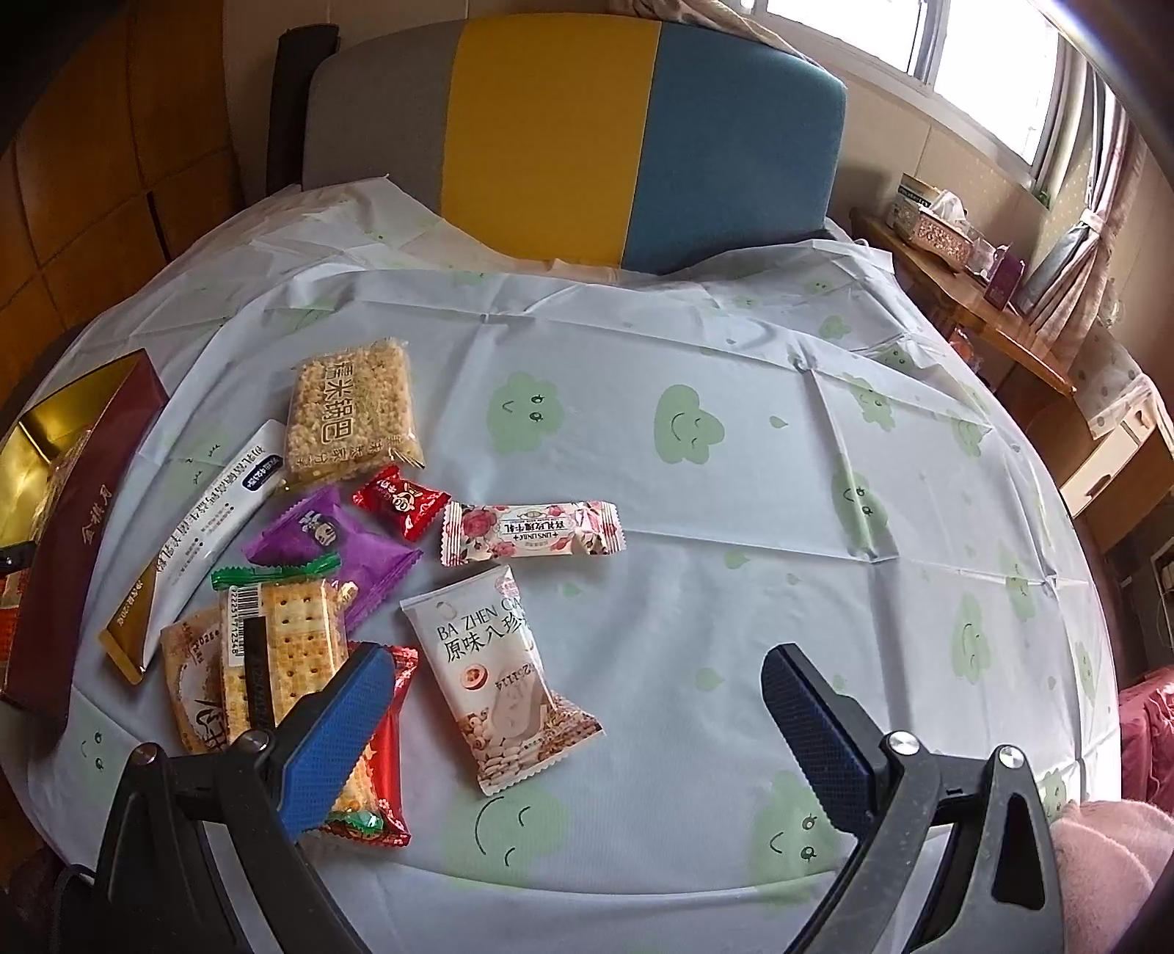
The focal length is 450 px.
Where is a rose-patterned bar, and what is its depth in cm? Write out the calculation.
Position in the image: (531, 531)
Opposite edges: (440, 536), (620, 523)
Apparent span = √((620 - 440)² + (536 - 523)²) = 180 px
Actual span ≈ 8.5 cm
Depth = focal length × actual span / apparent span = 450 × 8.5 / 180 = 21.2 cm
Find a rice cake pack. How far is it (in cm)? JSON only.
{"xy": [352, 410], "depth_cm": 22.1}
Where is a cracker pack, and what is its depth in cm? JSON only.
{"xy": [287, 646], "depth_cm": 13.1}
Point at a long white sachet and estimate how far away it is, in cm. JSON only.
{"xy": [197, 551], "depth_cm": 16.9}
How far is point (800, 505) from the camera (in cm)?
24.0
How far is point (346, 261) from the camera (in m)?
0.398
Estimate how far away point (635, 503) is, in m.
0.231
